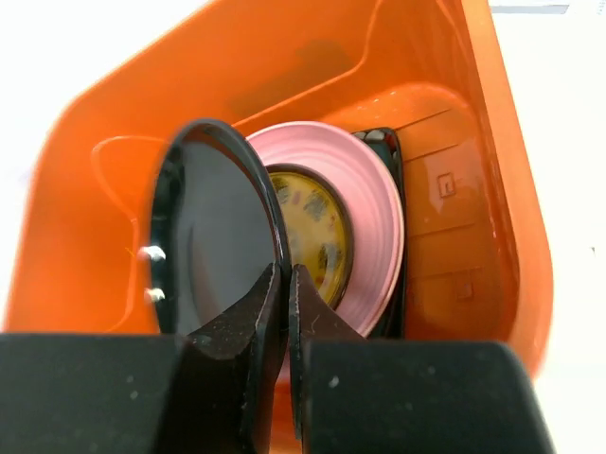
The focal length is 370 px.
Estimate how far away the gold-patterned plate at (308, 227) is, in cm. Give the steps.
Actual size ≈ 10.1 cm
Edges: (301, 173), (335, 302)
Size in pixels = √((335 - 301)² + (302 - 173)²) = 133 px
Depth = focal length × actual size / size in pixels = 370 × 10.1 / 133 = 28.1 cm
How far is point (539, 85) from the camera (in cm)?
28.0
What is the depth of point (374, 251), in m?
0.250
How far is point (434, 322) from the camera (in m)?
0.258
